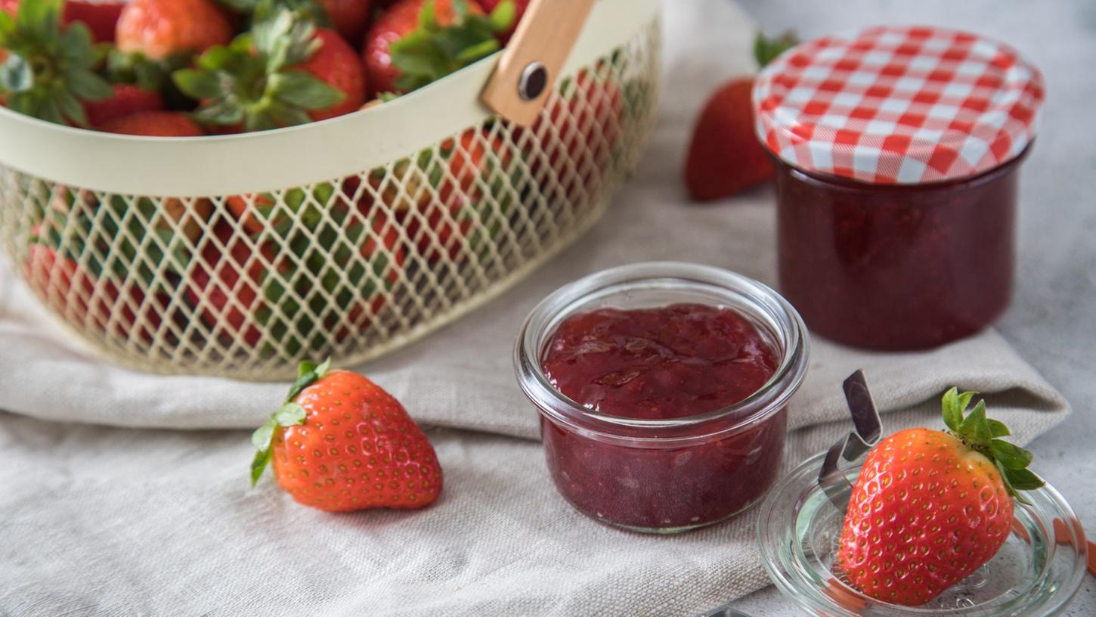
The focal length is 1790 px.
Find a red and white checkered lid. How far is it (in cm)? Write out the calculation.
Pixel: (898, 105)
Edges: (755, 107), (1042, 99)
Size in pixels = sqrt((1042 - 755)^2 + (107 - 99)^2) = 287 px
Actual size ≈ 7.7 cm
Depth = focal length * actual size / size in pixels = 1790 * 7.7 / 287 = 48.0 cm
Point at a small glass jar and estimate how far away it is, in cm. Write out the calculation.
Pixel: (898, 180)
Edges: (891, 348), (902, 26)
Size in pixels = sqrt((902 - 891)^2 + (348 - 26)^2) = 322 px
Actual size ≈ 8.7 cm
Depth = focal length * actual size / size in pixels = 1790 * 8.7 / 322 = 48.4 cm
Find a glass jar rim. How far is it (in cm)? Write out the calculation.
Pixel: (652, 277)
Edges: (514, 354), (808, 345)
Size in pixels = sqrt((808 - 514)^2 + (354 - 345)^2) = 294 px
Actual size ≈ 7.4 cm
Depth = focal length * actual size / size in pixels = 1790 * 7.4 / 294 = 45.1 cm
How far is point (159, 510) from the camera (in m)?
0.464
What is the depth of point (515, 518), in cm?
45.3
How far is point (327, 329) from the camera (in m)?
0.507
